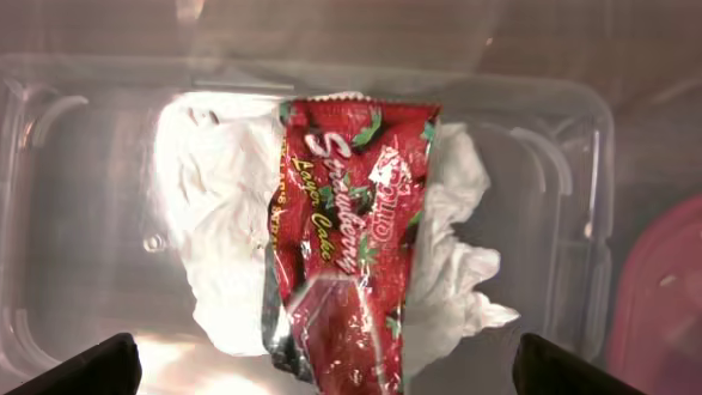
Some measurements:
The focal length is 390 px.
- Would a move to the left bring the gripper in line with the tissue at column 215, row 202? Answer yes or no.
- yes
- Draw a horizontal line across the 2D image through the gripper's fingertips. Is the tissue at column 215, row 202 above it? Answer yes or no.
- yes
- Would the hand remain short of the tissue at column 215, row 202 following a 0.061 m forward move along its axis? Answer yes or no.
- yes
